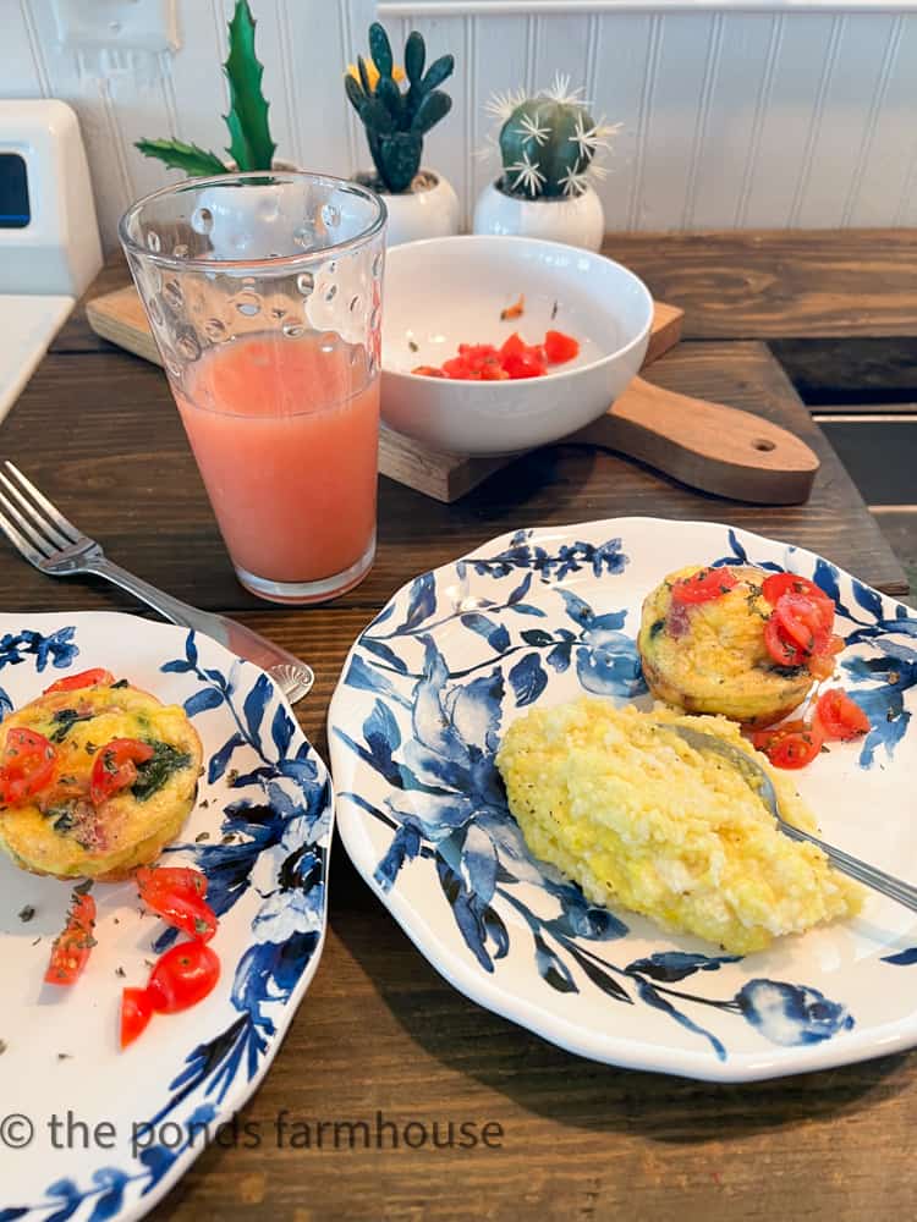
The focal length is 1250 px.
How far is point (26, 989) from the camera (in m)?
0.355
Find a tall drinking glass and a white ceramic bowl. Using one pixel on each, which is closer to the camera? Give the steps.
Tall drinking glass: pixel (274, 362), depth ≈ 44.6 cm
White ceramic bowl: pixel (472, 310), depth ≈ 59.3 cm
Comparison: 44.6 < 59.3
Closer: tall drinking glass
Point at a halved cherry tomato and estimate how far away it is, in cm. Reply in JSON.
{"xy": [72, 942], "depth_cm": 36.0}
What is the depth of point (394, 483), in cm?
54.1
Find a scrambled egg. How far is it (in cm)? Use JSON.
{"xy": [665, 824], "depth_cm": 36.7}
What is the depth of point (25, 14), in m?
0.673
